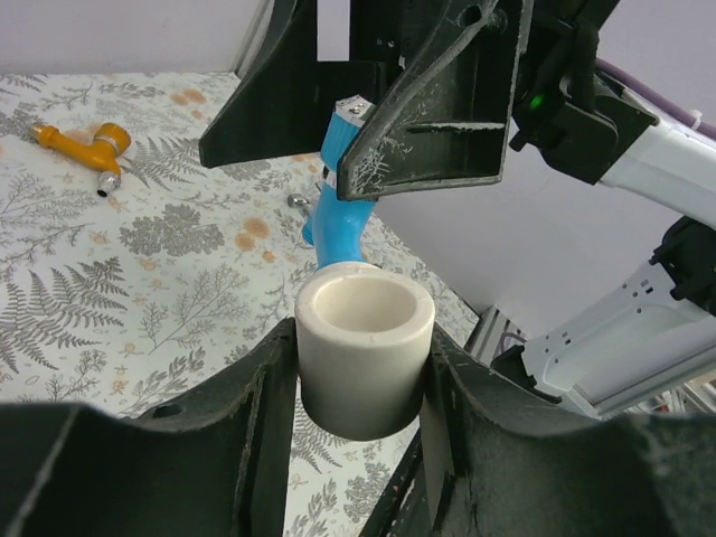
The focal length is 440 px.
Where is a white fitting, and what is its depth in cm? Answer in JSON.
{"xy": [364, 316], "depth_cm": 11.1}
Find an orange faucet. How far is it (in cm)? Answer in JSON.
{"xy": [110, 142], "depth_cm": 55.0}
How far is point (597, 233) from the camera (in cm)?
75.6
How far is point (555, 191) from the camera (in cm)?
75.7
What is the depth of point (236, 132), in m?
0.211
